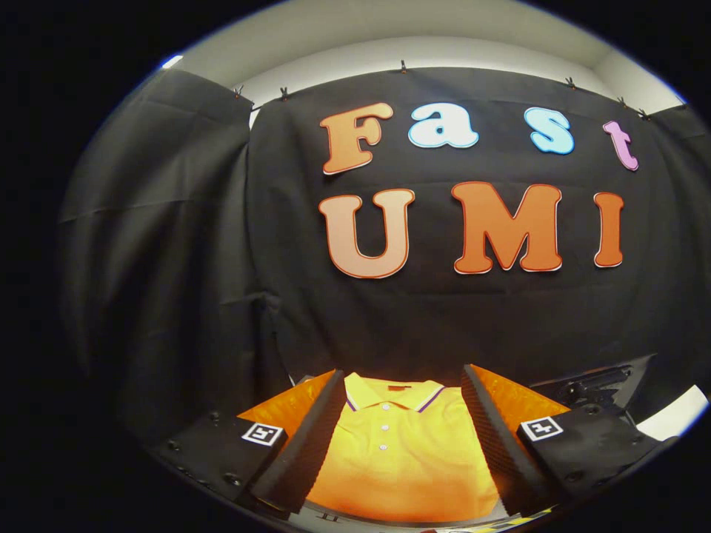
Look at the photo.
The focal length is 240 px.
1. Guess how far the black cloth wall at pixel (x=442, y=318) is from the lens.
The camera is 729 millimetres from the black cloth wall at pixel (x=442, y=318).
